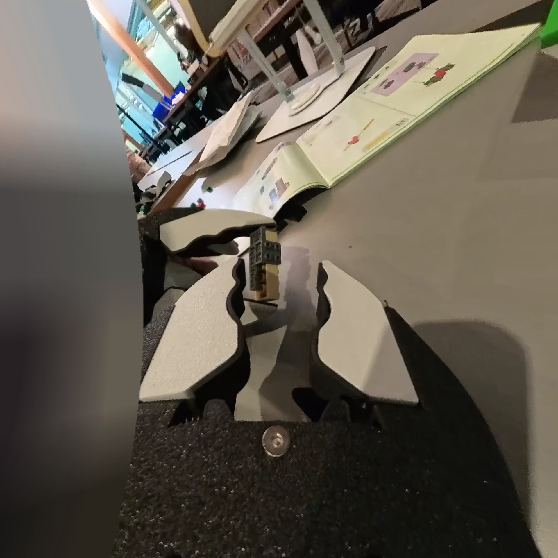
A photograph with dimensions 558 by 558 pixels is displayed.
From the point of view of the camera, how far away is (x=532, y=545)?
0.040 metres

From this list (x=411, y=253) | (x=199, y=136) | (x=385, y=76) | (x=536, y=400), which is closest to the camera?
(x=536, y=400)

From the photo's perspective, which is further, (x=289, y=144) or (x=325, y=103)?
(x=325, y=103)

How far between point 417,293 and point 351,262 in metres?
0.055

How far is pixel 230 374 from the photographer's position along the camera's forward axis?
0.226ft

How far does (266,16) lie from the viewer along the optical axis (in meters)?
2.144

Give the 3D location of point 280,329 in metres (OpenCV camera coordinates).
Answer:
(0.002, 0.042, 0.194)

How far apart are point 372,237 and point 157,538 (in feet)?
0.627

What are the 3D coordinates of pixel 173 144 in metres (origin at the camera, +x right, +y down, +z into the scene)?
(-2.080, -2.666, 4.623)

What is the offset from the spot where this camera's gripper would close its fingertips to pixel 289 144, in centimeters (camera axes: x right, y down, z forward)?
(1.6, -19.6, 21.4)

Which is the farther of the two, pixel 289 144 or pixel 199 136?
pixel 199 136

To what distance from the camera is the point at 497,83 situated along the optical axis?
19.2 centimetres

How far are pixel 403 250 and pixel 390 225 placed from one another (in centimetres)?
2.9

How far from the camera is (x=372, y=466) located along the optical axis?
0.046m

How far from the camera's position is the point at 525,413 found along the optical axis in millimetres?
93

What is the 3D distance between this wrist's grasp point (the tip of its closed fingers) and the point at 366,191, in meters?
0.133

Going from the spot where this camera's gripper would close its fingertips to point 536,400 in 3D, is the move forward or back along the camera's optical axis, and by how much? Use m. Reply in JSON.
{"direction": "back", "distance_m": 0.050}

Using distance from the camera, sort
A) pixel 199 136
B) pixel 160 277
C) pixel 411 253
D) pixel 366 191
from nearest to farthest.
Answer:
pixel 411 253, pixel 160 277, pixel 366 191, pixel 199 136

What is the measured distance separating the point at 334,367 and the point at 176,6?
6.609 metres

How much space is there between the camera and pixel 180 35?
2.875 metres

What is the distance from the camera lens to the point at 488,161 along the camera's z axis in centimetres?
16.1

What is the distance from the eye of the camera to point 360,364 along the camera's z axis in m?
0.070

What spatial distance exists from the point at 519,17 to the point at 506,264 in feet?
0.904

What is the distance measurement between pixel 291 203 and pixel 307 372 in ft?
0.669

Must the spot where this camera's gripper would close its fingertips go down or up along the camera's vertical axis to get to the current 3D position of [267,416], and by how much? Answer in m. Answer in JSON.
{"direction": "down", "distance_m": 0.103}

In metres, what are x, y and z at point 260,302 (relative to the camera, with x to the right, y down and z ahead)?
(-0.014, 0.018, 0.177)

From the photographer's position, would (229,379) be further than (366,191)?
No
